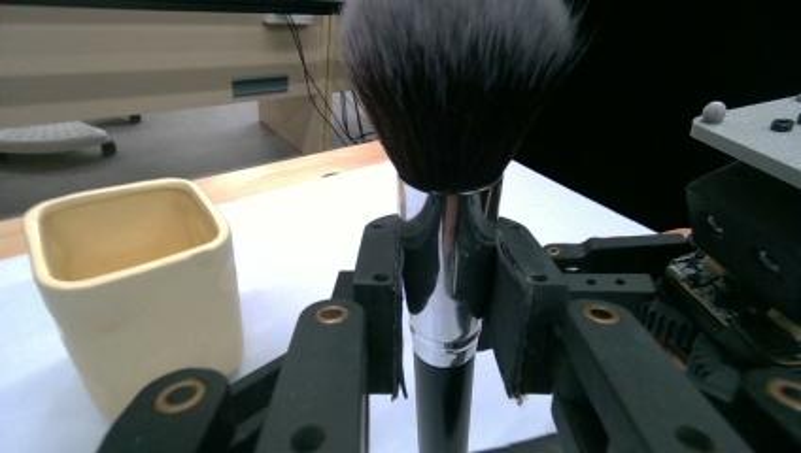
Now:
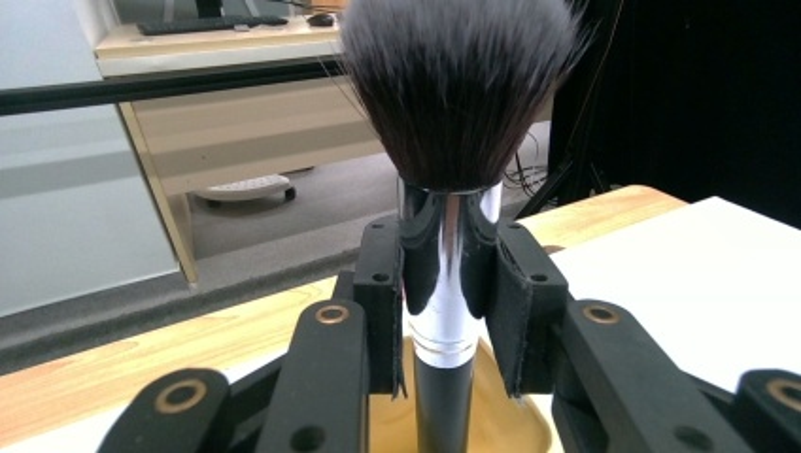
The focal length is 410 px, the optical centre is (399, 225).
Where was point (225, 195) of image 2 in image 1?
[15, 146]
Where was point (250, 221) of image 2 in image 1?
[54, 179]
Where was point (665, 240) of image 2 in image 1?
hidden
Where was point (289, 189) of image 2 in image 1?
[108, 143]
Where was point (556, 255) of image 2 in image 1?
[334, 176]
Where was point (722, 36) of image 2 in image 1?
hidden
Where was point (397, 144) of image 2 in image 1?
on the gripper
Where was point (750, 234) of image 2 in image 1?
hidden
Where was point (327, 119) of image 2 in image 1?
[146, 63]
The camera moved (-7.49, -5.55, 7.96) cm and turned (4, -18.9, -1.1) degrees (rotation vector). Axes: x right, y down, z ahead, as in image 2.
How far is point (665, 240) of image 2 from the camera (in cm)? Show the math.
Match in image 1: hidden, so can't triangulate
Estimated depth ≈ 44.4 cm
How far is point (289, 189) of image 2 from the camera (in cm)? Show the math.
Match in image 1: (108, 143)
Lens distortion: small
Corrected for the turn = (108, 143) rotated by (-4, 18.9, 1.1) degrees = (281, 179)
Parallax in y = 179 − 189 = -10 px
Pixels from centre = 179 − 225 = -46 px
Depth = (focal length × move down − pixels from centre × move ahead) / parallax = (410 × (-5.55) − (-46) × 7.96) / (-10) = (-2275.5 − (-366.16)) / (-10) = -1909.34 / (-10) = 190.9 cm
